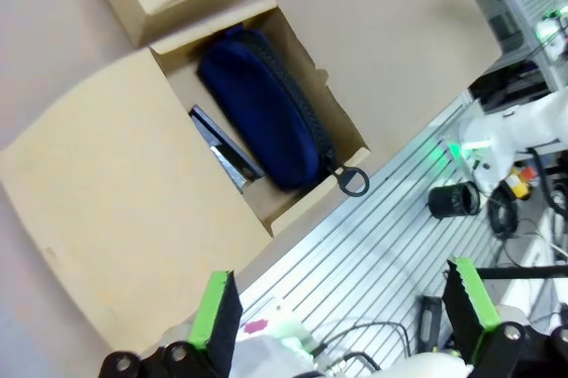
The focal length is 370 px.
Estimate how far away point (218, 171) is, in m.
0.363
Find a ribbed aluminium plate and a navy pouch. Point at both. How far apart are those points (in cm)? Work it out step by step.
Ribbed aluminium plate: pixel (365, 266), depth ~ 73.5 cm
Navy pouch: pixel (241, 70), depth ~ 42.1 cm
Difference in the image plane ~ 35.9 cm
Depth difference = 73.5 - 42.1 = 31.4 cm
Straight-line distance = sqrt(difference in the image plane**2 + depth difference**2) = sqrt(35.9**2 + 31.4**2) = 47.7 cm
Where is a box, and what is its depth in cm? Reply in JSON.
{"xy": [122, 195], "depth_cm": 30.7}
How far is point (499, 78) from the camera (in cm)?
242.3
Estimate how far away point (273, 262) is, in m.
0.492
